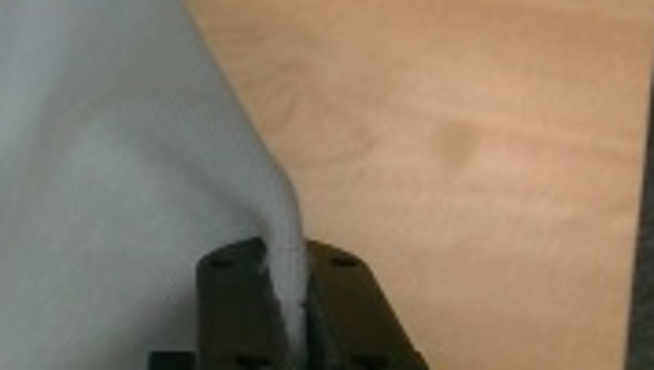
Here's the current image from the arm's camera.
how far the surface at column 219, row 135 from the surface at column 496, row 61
8 cm
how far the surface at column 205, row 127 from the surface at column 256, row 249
3 cm
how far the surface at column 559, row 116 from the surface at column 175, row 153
10 cm
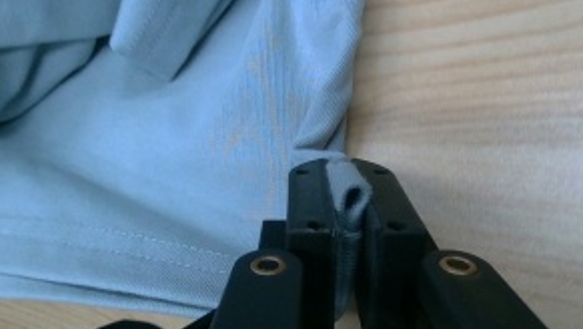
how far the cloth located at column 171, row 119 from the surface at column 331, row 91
6 cm
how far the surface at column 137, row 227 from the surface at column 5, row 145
9 cm
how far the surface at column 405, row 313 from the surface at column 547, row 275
4 cm
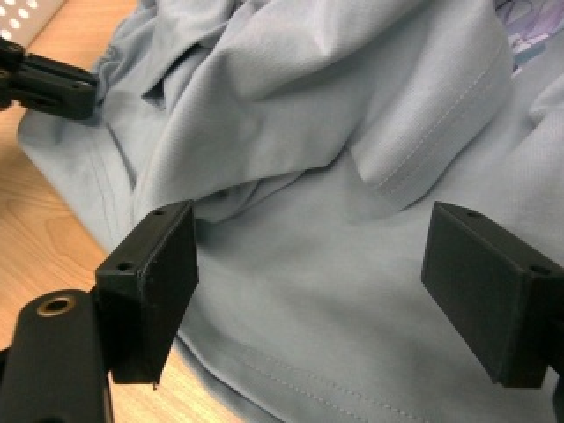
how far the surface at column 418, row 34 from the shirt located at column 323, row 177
6 cm
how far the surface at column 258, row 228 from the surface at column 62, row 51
31 cm
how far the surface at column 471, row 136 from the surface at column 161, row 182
11 cm
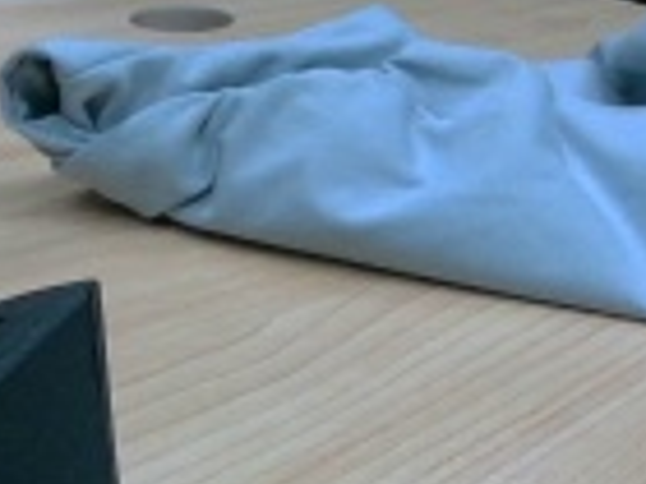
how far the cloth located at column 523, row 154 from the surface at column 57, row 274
13 cm
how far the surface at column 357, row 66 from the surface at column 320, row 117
3 cm
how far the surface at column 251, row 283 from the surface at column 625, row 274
10 cm
